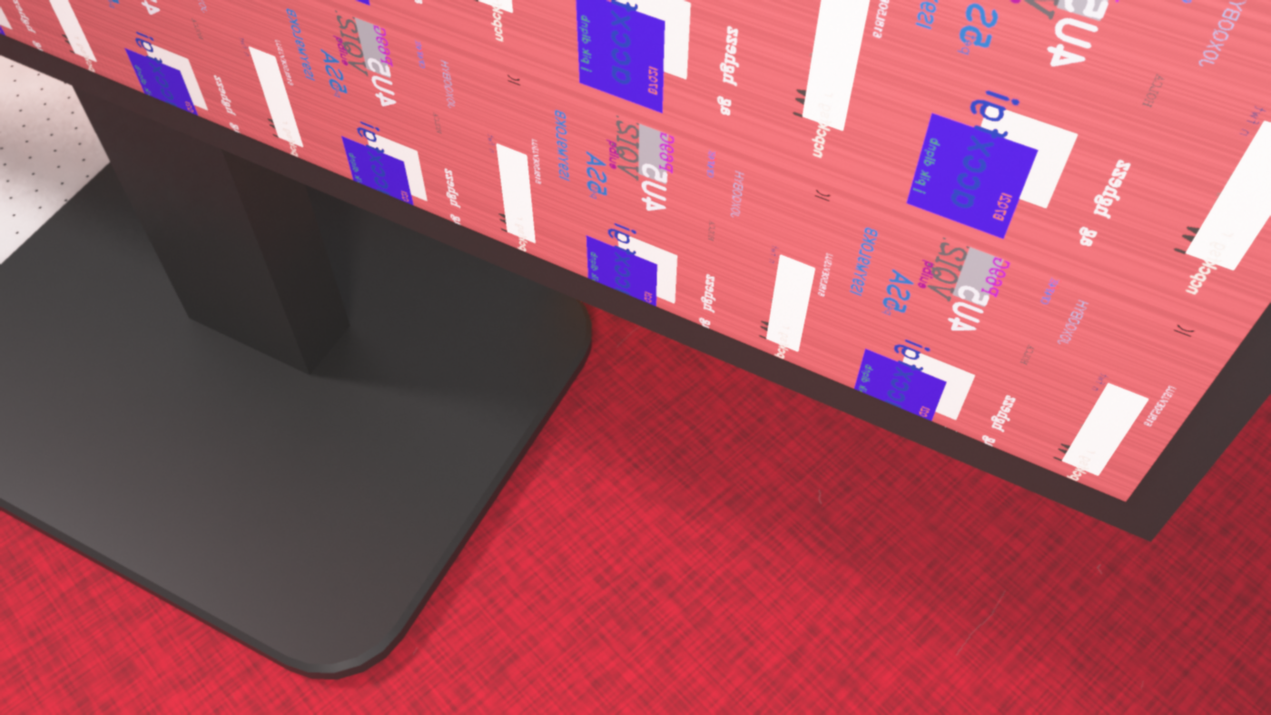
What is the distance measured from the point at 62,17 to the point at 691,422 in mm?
236

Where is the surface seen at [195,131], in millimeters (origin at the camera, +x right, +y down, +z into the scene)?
(-116, -60, 315)

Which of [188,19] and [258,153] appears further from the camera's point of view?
[258,153]

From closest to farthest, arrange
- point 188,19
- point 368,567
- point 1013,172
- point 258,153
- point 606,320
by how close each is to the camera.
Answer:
point 1013,172, point 188,19, point 258,153, point 368,567, point 606,320

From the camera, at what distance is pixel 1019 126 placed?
0.187 m

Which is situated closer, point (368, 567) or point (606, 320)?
point (368, 567)

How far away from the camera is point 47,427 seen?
416 mm

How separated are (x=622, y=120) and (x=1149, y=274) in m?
0.099

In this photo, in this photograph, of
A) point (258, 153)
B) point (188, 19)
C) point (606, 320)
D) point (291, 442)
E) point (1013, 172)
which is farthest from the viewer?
point (606, 320)

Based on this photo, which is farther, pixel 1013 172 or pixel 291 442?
pixel 291 442

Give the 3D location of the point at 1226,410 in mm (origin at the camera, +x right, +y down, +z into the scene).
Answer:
(105, 9, 212)

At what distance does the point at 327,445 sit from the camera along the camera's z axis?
0.412 meters

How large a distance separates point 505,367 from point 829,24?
26.0 cm

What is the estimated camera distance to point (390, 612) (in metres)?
0.377

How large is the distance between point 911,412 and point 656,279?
2.46 inches

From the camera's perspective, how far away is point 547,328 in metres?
0.442

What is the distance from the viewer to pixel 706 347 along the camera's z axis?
0.277 meters

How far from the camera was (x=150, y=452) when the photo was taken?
410mm

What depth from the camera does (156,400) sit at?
0.423m

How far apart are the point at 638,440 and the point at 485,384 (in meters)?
0.058

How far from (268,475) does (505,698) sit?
112 mm

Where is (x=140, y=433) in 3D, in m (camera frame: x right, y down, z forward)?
(-0.172, 0.026, 0.415)

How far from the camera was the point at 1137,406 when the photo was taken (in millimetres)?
222
